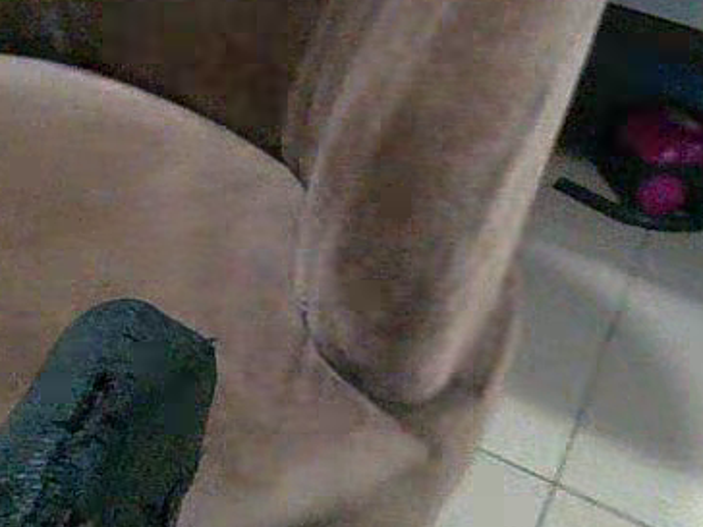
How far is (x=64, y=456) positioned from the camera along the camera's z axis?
0.217 ft

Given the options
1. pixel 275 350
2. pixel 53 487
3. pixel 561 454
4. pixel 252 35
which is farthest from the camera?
pixel 561 454

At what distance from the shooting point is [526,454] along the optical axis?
3.249 feet

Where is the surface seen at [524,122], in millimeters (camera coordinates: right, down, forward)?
(92, -75, 408)

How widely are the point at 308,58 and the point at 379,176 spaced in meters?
0.276

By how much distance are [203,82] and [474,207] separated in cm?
43.1

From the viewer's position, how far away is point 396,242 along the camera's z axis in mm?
426

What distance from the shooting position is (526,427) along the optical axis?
1.030 meters

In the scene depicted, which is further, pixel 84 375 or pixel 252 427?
pixel 252 427

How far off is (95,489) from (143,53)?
30.67 inches

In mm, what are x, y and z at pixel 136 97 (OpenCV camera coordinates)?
(-207, -160, 770)

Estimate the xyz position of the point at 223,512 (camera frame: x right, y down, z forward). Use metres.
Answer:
(-0.069, 0.134, 0.423)

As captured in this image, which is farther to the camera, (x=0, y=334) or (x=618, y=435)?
(x=618, y=435)

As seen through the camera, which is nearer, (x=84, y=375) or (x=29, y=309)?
(x=84, y=375)

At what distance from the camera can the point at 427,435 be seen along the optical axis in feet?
1.678

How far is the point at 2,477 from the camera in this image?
0.064 m

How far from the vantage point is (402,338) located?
449mm

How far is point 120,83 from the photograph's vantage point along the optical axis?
0.811 meters

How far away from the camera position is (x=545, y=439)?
1.017 m

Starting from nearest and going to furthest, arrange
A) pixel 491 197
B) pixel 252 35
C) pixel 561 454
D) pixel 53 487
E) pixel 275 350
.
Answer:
pixel 53 487 < pixel 491 197 < pixel 275 350 < pixel 252 35 < pixel 561 454

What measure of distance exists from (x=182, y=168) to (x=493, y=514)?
1.768ft

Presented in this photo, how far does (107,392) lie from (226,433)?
0.388 meters

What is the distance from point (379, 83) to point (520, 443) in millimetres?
684
